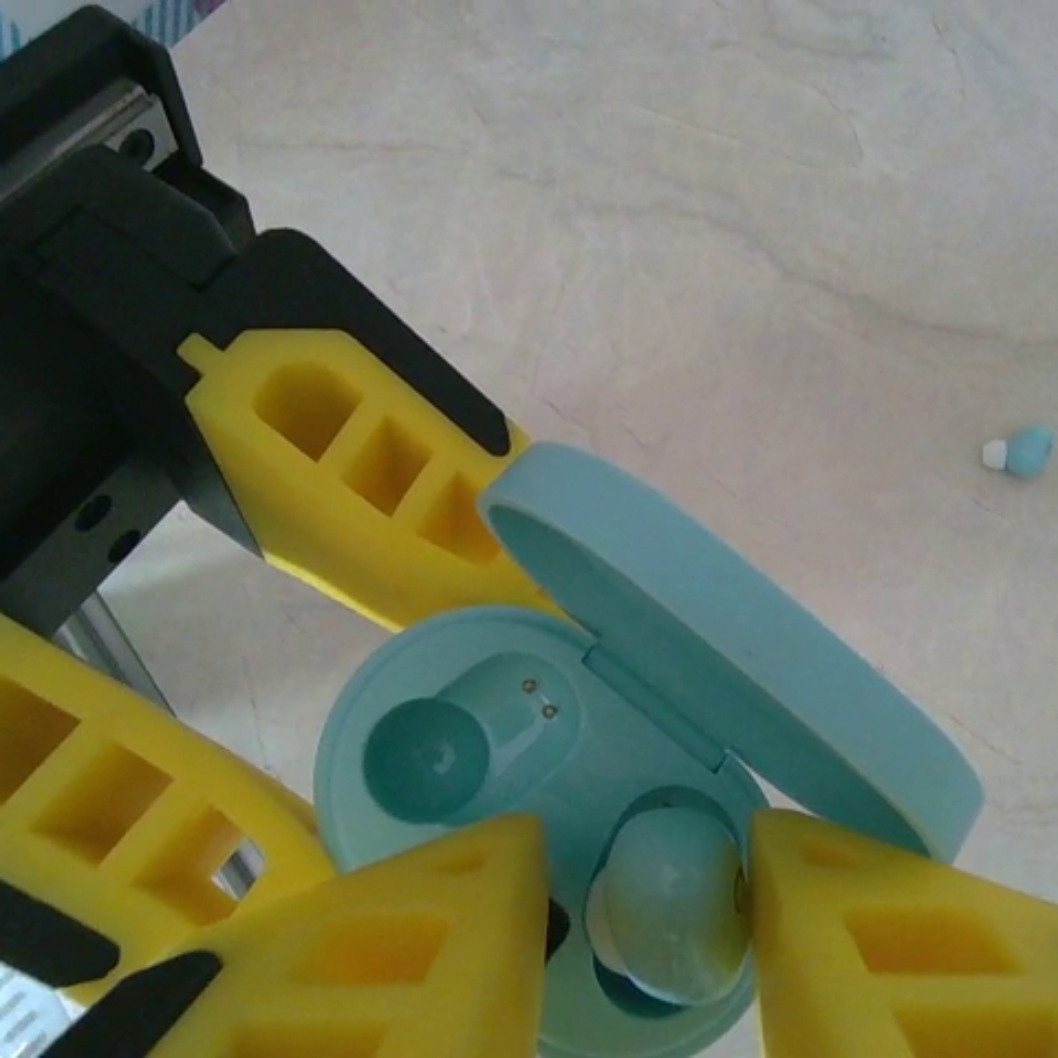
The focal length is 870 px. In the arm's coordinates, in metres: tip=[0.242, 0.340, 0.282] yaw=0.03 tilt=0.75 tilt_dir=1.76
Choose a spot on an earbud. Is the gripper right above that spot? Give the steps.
Earbud: pixel (668, 926)
Where the gripper would land: (640, 858)
Offset right in the picture ≈ 0.003 m
Offset up in the picture ≈ -0.006 m
Picture right, in the arm's axes = (cos(yaw), sin(yaw)) = (cos(0.03), sin(0.03)) = (1.000, 0.030)
Picture up, in the arm's axes = (-sin(yaw), cos(yaw)) = (-0.030, 1.000)
Move = offset right × picture right + offset up × picture up = 0.003 × (1.000, 0.030) + (-0.006) × (-0.030, 1.000) = (0.003, -0.006) m
New position = tip + move = (0.242, 0.340) + (0.003, -0.006) = (0.245, 0.334) m
Length of the move = √(0.003² + (-0.006)²) = 0.007 m
Lined up (within 0.02 m)? 0.007 < 0.02, so yes
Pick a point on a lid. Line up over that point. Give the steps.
Lid: pixel (693, 622)
Where the gripper would land: (640, 858)
Offset right in the picture ≈ 0.009 m
Offset up in the picture ≈ 0.022 m
Picture right, in the arm's axes = (cos(yaw), sin(yaw)) = (cos(0.03), sin(0.03)) = (1.000, 0.030)
Picture up, in the arm's axes = (-sin(yaw), cos(yaw)) = (-0.030, 1.000)
Move = offset right × picture right + offset up × picture up = 0.009 × (1.000, 0.030) + 0.022 × (-0.030, 1.000) = (0.008, 0.022) m
New position = tip + move = (0.242, 0.340) + (0.008, 0.022) = (0.250, 0.362) m
Length of the move = √(0.008² + 0.022²) = 0.023 m
Lined up before moving (within 0.02 m)? 0.023 ≥ 0.02, so no
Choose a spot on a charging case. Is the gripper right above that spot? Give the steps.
Charging case: pixel (693, 682)
Where the gripper would land: (640, 858)
Offset right in the picture ≈ 0.006 m
Offset up in the picture ≈ 0.020 m
Picture right, in the arm's axes = (cos(yaw), sin(yaw)) = (cos(0.03), sin(0.03)) = (1.000, 0.030)
Picture up, in the arm's axes = (-sin(yaw), cos(yaw)) = (-0.030, 1.000)
Move = offset right × picture right + offset up × picture up = 0.006 × (1.000, 0.030) + 0.020 × (-0.030, 1.000) = (0.005, 0.020) m
New position = tip + move = (0.242, 0.340) + (0.005, 0.020) = (0.247, 0.360) m
Length of the move = √(0.005² + 0.020²) = 0.021 m
Lined up (within 0.02 m)? 0.021 ≥ 0.02, so no
